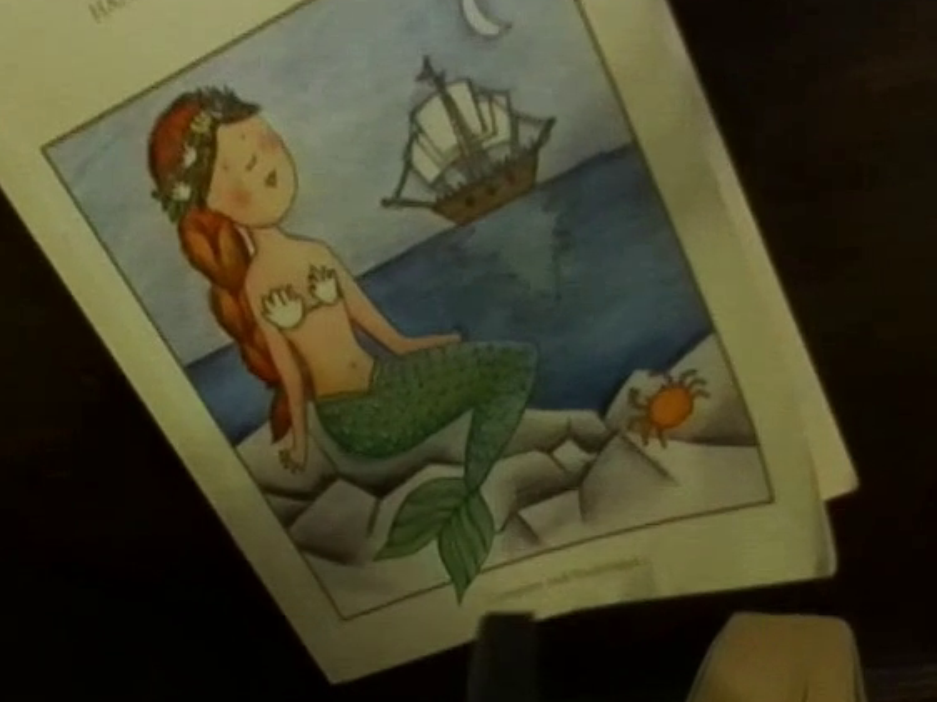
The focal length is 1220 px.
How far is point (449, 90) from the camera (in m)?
0.221
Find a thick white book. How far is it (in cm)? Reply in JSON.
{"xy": [347, 140], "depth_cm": 22.7}
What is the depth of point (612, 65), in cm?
21.7
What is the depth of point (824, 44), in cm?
23.0
